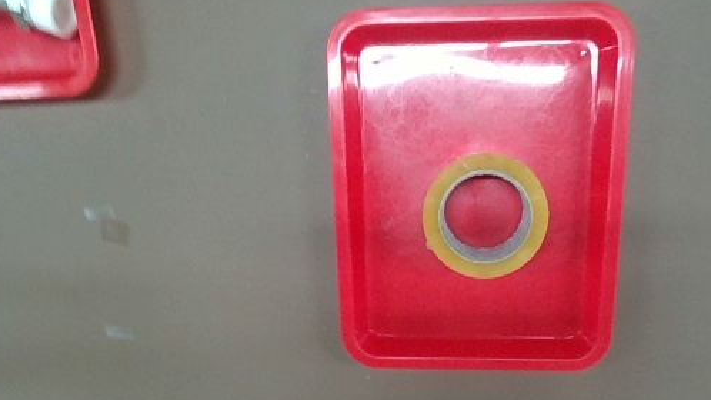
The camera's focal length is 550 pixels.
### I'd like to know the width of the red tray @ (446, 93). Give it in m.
0.258 meters

